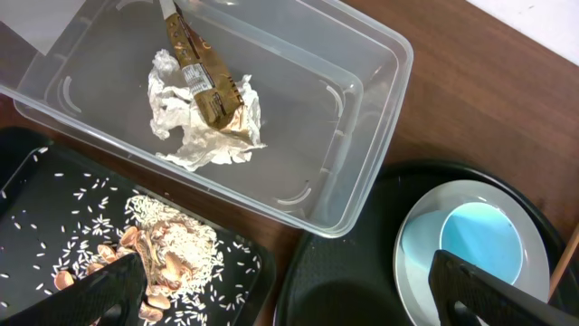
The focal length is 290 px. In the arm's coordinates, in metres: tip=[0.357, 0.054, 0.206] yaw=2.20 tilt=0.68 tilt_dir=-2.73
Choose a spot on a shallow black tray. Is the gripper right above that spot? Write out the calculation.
Shallow black tray: at (338, 291)
Where the gripper would land: (253, 238)
Gap right in the image ≈ 0.089 m
Gap up in the image ≈ -0.054 m
Image right, in the arm's axes = (cos(yaw), sin(yaw)) = (cos(2.20), sin(2.20)) = (-0.589, 0.808)
Image up, in the arm's axes = (-sin(yaw), cos(yaw)) = (-0.808, -0.589)
Move = gap right · image right + gap up · image up = 0.089 · (-0.589, 0.808) + (-0.054) · (-0.808, -0.589) = (-0.009, 0.104) m
Target = tip + move = (0.357, 0.054) + (-0.009, 0.104) = (0.348, 0.158) m
Distance to move = √((-0.009)² + 0.104²) = 0.104 m
Lined up (within 0.02 m)? 0.104 ≥ 0.02, so no
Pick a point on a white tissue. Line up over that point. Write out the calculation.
White tissue: at (210, 146)
Where the gripper would land: (253, 238)
Gap right in the image ≈ -0.045 m
Gap up in the image ≈ 0.082 m
Image right, in the arm's axes = (cos(yaw), sin(yaw)) = (cos(2.20), sin(2.20)) = (-0.589, 0.808)
Image up, in the arm's axes = (-sin(yaw), cos(yaw)) = (-0.808, -0.589)
Move = gap right · image right + gap up · image up = -0.045 · (-0.589, 0.808) + 0.082 · (-0.808, -0.589) = (-0.040, -0.085) m
Target = tip + move = (0.357, 0.054) + (-0.040, -0.085) = (0.317, -0.031) m
Distance to move = √((-0.040)² + (-0.085)²) = 0.094 m
Lined up before moving (within 0.02 m)? 0.094 ≥ 0.02, so no
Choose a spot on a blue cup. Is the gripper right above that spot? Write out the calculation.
Blue cup: at (471, 230)
Where the gripper would land: (253, 238)
Gap right in the image ≈ 0.206 m
Gap up in the image ≈ 0.010 m
Image right, in the arm's axes = (cos(yaw), sin(yaw)) = (cos(2.20), sin(2.20)) = (-0.589, 0.808)
Image up, in the arm's axes = (-sin(yaw), cos(yaw)) = (-0.808, -0.589)
Move = gap right · image right + gap up · image up = 0.206 · (-0.589, 0.808) + 0.010 · (-0.808, -0.589) = (-0.129, 0.161) m
Target = tip + move = (0.357, 0.054) + (-0.129, 0.161) = (0.228, 0.215) m
Distance to move = √((-0.129)² + 0.161²) = 0.206 m
Lined up (within 0.02 m)? 0.206 ≥ 0.02, so no
